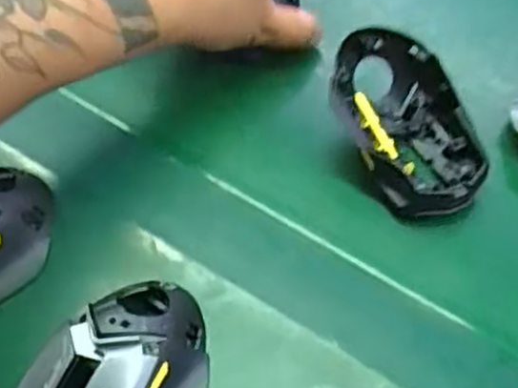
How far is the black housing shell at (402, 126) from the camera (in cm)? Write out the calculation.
Opposite edges: (358, 29), (454, 214)
True size ~ 12.4 cm
Size in the image = sqrt((454 - 358)**2 + (214 - 29)**2) = 208 px
Focal length ~ 740 px
Distance = focal length * true size / size in the image = 740 * 12.4 / 208 = 44.1 cm
